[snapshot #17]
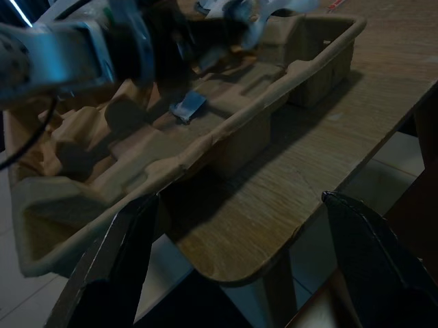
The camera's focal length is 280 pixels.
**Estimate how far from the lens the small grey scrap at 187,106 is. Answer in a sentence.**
It's 27.9 centimeters away.

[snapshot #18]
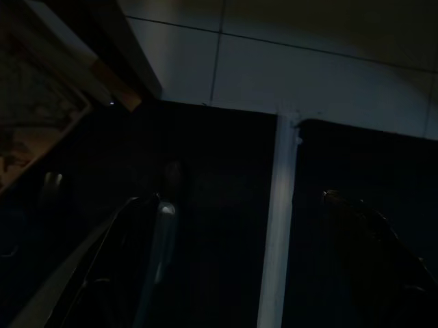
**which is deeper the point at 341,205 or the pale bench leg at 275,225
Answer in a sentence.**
The pale bench leg at 275,225 is the farther one.

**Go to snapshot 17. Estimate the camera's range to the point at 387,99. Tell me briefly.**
Estimated at 22.0 centimeters.

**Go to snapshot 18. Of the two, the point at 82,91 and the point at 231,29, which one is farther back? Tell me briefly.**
Looks like the point at 231,29.

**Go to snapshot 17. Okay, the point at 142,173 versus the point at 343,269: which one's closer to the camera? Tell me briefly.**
Should be the point at 343,269.

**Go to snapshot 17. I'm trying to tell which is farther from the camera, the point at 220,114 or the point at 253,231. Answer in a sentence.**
The point at 220,114 sits farther back.

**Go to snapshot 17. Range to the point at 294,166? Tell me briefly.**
19.8 centimeters, roughly.

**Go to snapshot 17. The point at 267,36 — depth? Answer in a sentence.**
Its depth is about 27.1 centimeters.

